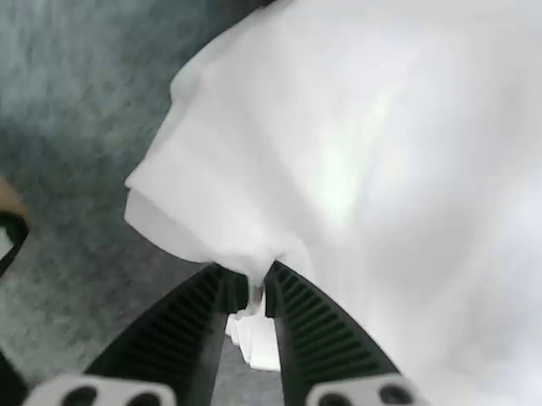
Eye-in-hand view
(1) The point at [39, 305] and the point at [407, 392]: which of them is farther from the lens?
a. the point at [39, 305]
b. the point at [407, 392]
Solution: a. the point at [39, 305]
(2) Camera distance of the point at [191, 384]?
a. 8.0 centimetres
b. 5.5 centimetres
Solution: a. 8.0 centimetres
(3) What's the camera depth reading for the point at [57, 22]?
a. 12.9 centimetres
b. 21.7 centimetres
Solution: a. 12.9 centimetres
(4) Compute the depth of the point at [362, 283] in camera coordinates.
a. 31.1 centimetres
b. 16.2 centimetres
Solution: b. 16.2 centimetres
(5) From where this photo was taken, how far away is the point at [406, 60]?
a. 6.7 centimetres
b. 12.7 centimetres
c. 23.7 centimetres
Solution: b. 12.7 centimetres
(6) how far away is the point at [142, 300] from the camera in this shot
a. 13.1 centimetres
b. 9.1 centimetres
c. 27.1 centimetres
d. 18.9 centimetres
Solution: d. 18.9 centimetres
(7) How far does the point at [142, 300] sit from the point at [362, 283]?
a. 10.7 centimetres
b. 21.5 centimetres
c. 43.3 centimetres
d. 5.3 centimetres
Solution: a. 10.7 centimetres
